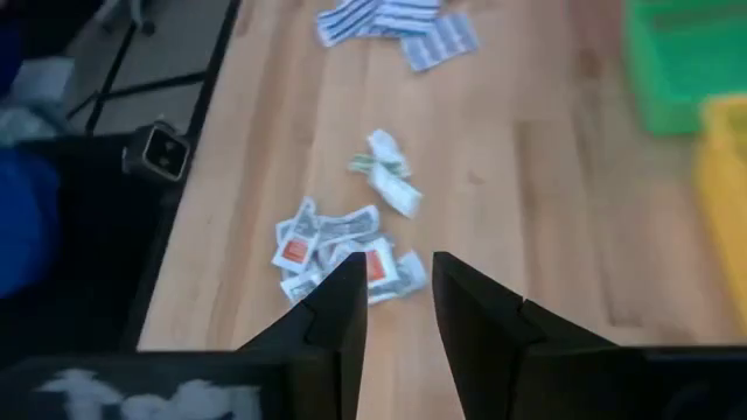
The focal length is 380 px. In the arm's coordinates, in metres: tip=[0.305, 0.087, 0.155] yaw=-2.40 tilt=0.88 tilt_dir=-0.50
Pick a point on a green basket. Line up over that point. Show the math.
Green basket: at (685, 40)
Where the gripper would land: (479, 341)
Gap right in the picture ≈ 0.174 m
Gap up in the picture ≈ 0.205 m
Picture right, in the arm's axes = (cos(yaw), sin(yaw)) = (cos(-2.40), sin(-2.40)) = (-0.737, -0.675)
Picture up, in the arm's axes = (-sin(yaw), cos(yaw)) = (0.675, -0.737)
Move = gap right × picture right + gap up × picture up = 0.174 × (-0.737, -0.675) + 0.205 × (0.675, -0.737) = (0.010, -0.269) m
New position = tip + move = (0.305, 0.087) + (0.010, -0.269) = (0.315, -0.182) m
Distance to move = √(0.010² + (-0.269)²) = 0.269 m
Already lined up (within 0.02 m)? 0.269 ≥ 0.02, so no
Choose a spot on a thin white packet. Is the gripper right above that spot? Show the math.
Thin white packet: at (292, 258)
Where the gripper would land: (479, 341)
Gap right in the picture ≈ -0.137 m
Gap up in the picture ≈ 0.067 m
Picture right, in the arm's axes = (cos(yaw), sin(yaw)) = (cos(-2.40), sin(-2.40)) = (-0.737, -0.675)
Picture up, in the arm's axes = (-sin(yaw), cos(yaw)) = (0.675, -0.737)
Move = gap right × picture right + gap up × picture up = -0.137 × (-0.737, -0.675) + 0.067 × (0.675, -0.737) = (0.146, 0.043) m
New position = tip + move = (0.305, 0.087) + (0.146, 0.043) = (0.451, 0.130) m
Distance to move = √(0.146² + 0.043²) = 0.152 m
Lined up (within 0.02 m)? 0.152 ≥ 0.02, so no
